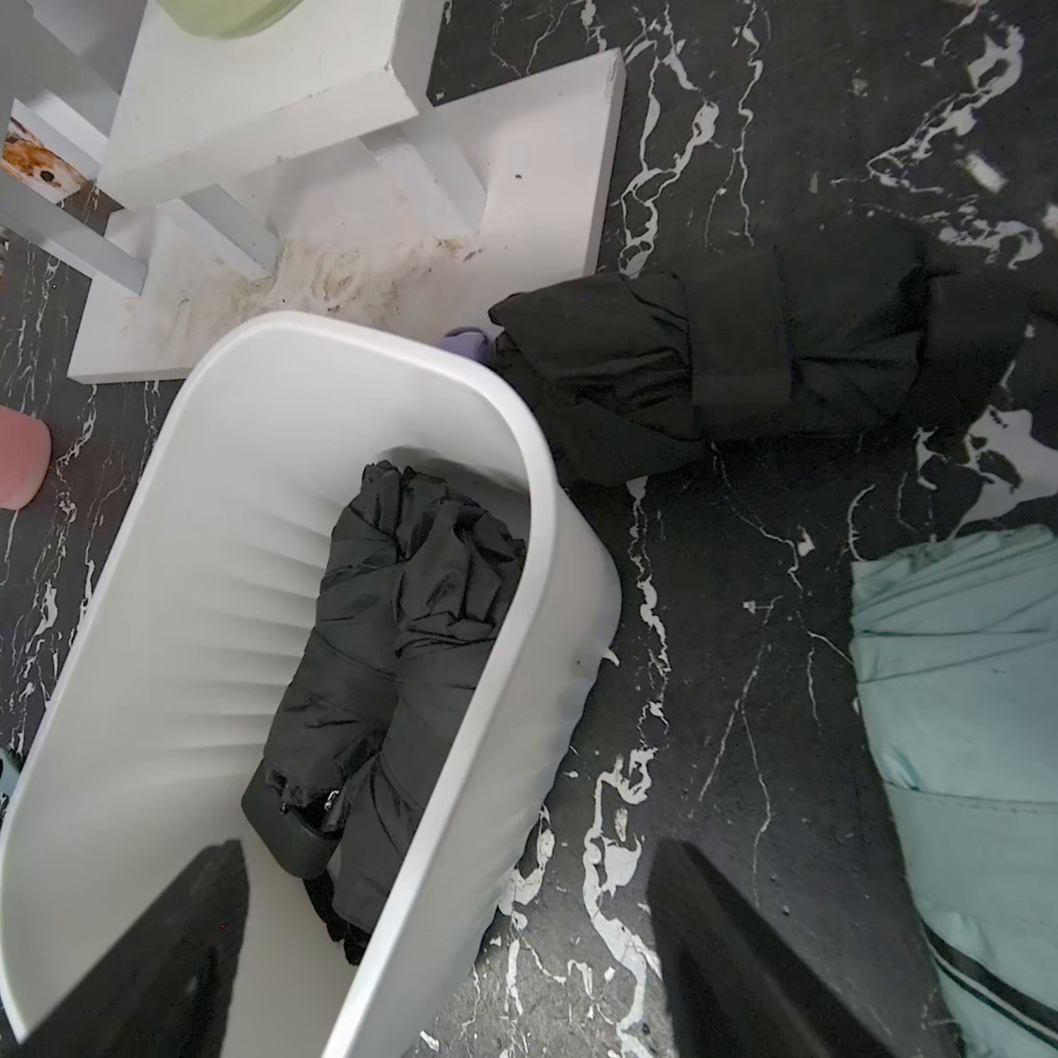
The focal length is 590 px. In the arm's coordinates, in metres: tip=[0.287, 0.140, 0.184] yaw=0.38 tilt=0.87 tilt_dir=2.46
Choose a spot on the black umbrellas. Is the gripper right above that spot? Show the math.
Black umbrellas: pixel (399, 624)
Spot straight below the gripper: (667, 779)
Gap right in the image: about -0.088 m
Gap up in the image: about 0.055 m
Image right, in the arm's axes = (cos(yaw), sin(yaw)) = (cos(0.38), sin(0.38)) = (0.929, 0.371)
Image up, in the arm's axes = (-sin(yaw), cos(yaw)) = (-0.371, 0.929)
Move = gap right * image right + gap up * image up = -0.088 * (0.929, 0.371) + 0.055 * (-0.371, 0.929) = (-0.102, 0.018) m
Target = tip + move = (0.287, 0.140) + (-0.102, 0.018) = (0.185, 0.158) m
Length of the move = sqrt((-0.102)^2 + 0.018^2) = 0.104 m
Lined up (within 0.02 m)? 0.104 >= 0.02, so no
